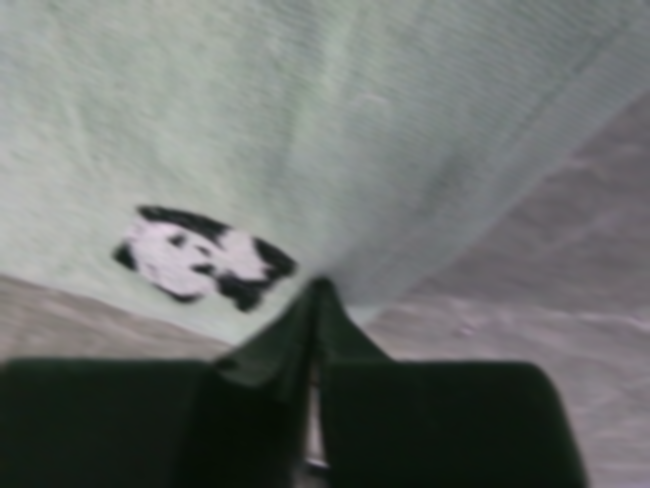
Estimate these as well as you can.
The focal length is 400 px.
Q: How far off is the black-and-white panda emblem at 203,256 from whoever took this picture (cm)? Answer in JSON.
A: {"result_cm": 13.7}
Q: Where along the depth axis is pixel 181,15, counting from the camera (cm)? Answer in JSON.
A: {"result_cm": 8.1}
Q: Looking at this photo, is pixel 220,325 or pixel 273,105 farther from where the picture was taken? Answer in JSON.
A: {"result": "pixel 220,325"}
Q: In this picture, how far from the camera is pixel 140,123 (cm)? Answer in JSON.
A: {"result_cm": 10.1}
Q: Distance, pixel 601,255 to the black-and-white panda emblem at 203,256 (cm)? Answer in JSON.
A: {"result_cm": 12.8}
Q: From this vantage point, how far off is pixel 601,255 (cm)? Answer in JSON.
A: {"result_cm": 12.1}
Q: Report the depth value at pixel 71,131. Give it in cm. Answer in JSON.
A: {"result_cm": 10.5}
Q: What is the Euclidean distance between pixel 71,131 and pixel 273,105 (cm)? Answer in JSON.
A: {"result_cm": 5.7}
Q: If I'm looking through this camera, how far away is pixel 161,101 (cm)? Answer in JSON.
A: {"result_cm": 9.6}
